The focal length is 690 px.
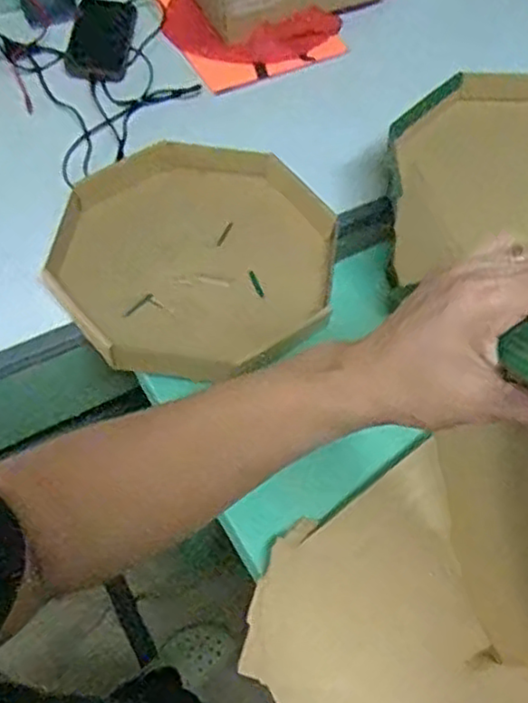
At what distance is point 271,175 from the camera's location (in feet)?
2.694

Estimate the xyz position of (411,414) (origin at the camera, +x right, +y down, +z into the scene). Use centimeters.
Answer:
(6.7, 2.9, 30.9)

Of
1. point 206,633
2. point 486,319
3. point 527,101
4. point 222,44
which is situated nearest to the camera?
point 486,319

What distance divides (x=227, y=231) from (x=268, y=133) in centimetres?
25.8

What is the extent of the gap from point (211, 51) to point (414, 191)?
1.286ft

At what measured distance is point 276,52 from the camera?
0.996 metres

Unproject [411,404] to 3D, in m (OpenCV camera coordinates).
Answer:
(0.066, 0.024, 0.306)

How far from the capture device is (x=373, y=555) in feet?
1.961

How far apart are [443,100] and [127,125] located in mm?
392

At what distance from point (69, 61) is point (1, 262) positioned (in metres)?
0.285

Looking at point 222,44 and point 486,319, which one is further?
point 222,44

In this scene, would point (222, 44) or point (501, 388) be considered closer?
point (501, 388)

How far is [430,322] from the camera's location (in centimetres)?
29.6

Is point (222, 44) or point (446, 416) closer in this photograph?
point (446, 416)

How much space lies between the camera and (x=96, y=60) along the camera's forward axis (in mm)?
948

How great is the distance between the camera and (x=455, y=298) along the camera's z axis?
29.0 centimetres

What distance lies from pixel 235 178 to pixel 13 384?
13.51 inches

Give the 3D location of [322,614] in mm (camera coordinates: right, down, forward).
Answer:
(51, 225, 579)

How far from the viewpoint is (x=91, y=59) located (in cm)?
95.1

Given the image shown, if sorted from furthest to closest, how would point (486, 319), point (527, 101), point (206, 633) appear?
point (206, 633), point (527, 101), point (486, 319)

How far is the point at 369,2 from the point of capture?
1.040m

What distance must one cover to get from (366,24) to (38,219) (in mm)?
547

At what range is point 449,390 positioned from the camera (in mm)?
300
